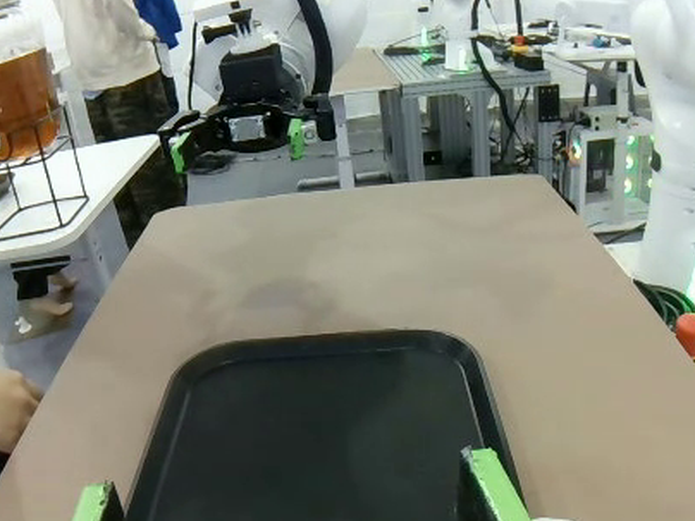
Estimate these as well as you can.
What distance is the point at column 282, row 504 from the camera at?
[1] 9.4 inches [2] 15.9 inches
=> 2
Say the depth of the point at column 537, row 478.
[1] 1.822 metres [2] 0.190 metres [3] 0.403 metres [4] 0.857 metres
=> 3
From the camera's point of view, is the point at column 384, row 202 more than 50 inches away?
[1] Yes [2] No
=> 2
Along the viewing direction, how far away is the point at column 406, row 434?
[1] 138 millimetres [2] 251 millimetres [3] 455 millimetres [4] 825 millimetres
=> 3
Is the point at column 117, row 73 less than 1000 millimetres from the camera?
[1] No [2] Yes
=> 1
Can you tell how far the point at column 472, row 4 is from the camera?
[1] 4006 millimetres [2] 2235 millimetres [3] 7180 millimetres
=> 2
